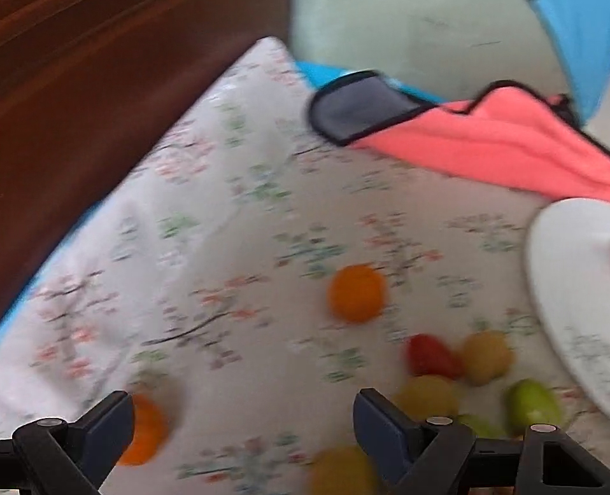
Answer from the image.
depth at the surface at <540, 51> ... 37cm
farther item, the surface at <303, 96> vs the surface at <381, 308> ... The surface at <303, 96>
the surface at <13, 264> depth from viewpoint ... 19cm
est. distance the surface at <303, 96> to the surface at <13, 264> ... 26cm
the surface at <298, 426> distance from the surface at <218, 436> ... 4cm
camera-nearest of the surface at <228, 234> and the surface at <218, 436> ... The surface at <218, 436>
